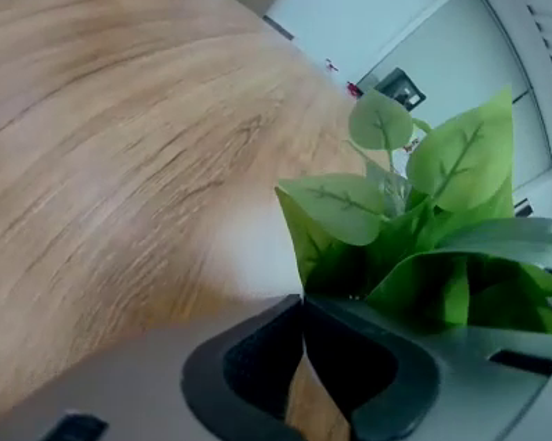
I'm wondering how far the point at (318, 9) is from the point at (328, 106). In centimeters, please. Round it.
252 centimeters.
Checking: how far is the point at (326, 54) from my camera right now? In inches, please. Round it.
83 inches.
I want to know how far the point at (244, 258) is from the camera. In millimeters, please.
183 millimeters.
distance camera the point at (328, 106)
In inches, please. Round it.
19 inches.
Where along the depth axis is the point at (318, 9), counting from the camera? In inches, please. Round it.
67 inches.
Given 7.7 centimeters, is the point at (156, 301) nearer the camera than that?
No.
